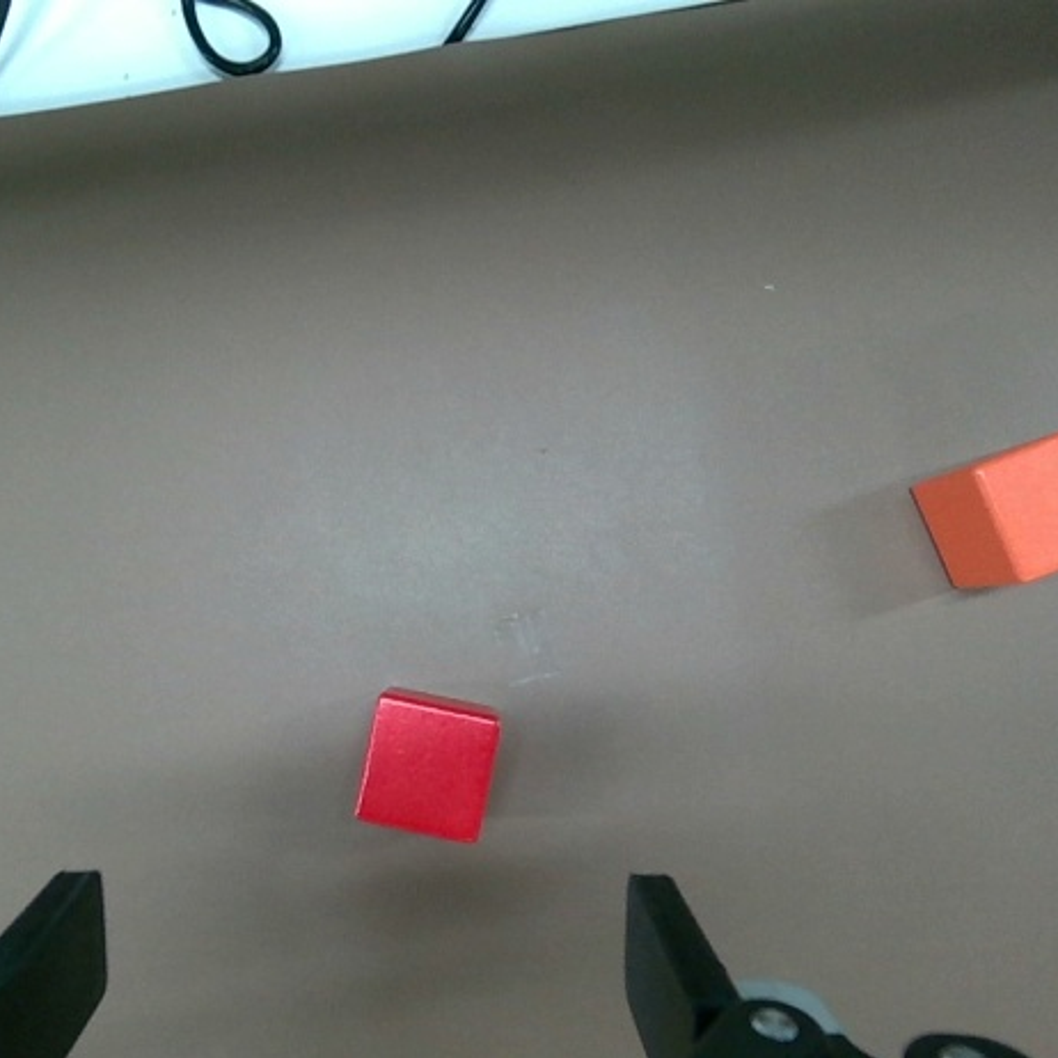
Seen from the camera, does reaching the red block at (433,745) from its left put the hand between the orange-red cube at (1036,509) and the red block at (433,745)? no
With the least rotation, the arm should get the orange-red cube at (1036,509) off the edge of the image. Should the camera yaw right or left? left
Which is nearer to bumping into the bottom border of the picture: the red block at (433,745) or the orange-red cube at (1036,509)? the red block
